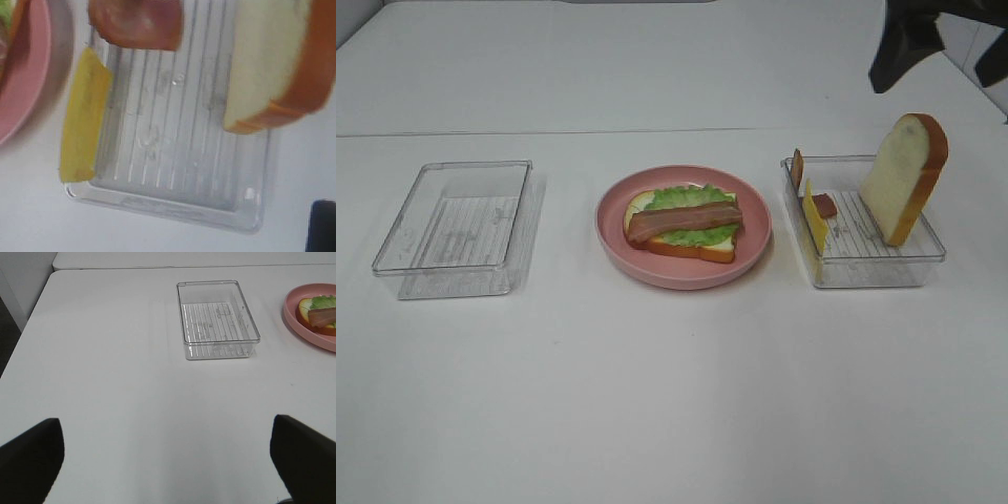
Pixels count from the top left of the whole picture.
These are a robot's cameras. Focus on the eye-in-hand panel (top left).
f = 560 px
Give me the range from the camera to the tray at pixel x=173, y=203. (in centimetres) 38.6 centimetres
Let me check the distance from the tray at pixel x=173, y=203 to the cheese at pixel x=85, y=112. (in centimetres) 9.4 centimetres
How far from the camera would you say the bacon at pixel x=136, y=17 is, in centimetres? 37.5 centimetres
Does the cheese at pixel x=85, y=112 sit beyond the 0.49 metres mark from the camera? no
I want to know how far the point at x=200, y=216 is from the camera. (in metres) 0.384 metres
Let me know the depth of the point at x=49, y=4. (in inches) 16.0 inches
